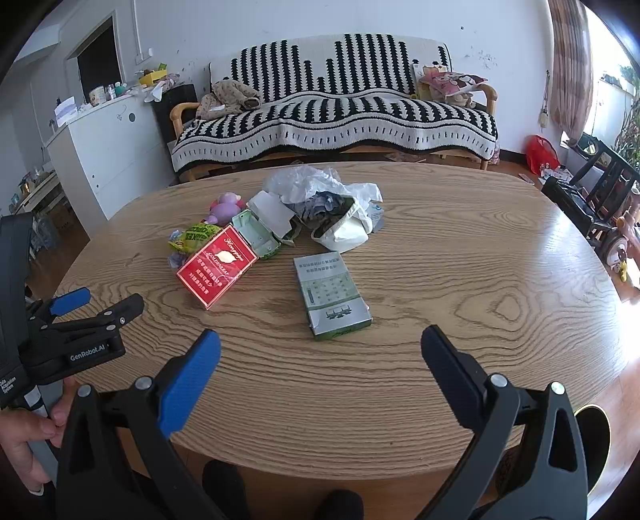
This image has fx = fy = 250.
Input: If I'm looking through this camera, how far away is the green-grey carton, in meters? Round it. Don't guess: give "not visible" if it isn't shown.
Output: Approximately 0.24 m.
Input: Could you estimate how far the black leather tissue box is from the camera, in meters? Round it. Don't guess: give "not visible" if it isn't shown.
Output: not visible
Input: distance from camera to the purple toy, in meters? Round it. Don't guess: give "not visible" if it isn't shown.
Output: Approximately 0.35 m.
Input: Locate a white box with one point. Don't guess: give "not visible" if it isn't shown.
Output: (276,210)
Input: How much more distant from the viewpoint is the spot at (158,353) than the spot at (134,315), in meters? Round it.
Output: Approximately 0.07 m.
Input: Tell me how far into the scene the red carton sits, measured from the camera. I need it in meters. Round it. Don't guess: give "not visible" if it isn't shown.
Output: Approximately 0.26 m.
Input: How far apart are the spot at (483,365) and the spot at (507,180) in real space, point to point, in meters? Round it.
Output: Approximately 0.47 m.
